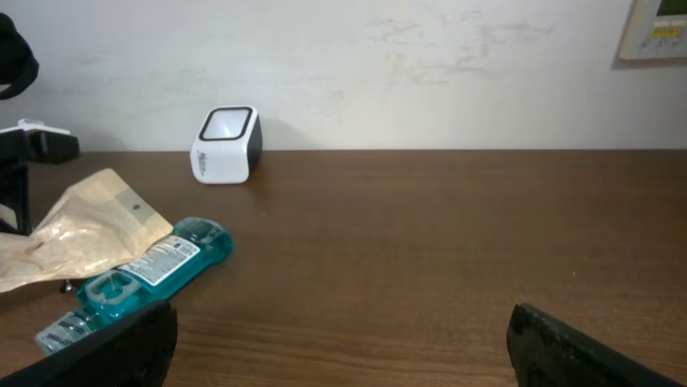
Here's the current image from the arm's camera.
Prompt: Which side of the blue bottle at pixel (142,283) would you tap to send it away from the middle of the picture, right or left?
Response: right

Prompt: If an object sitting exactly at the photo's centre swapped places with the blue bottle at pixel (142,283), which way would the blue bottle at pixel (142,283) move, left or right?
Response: right

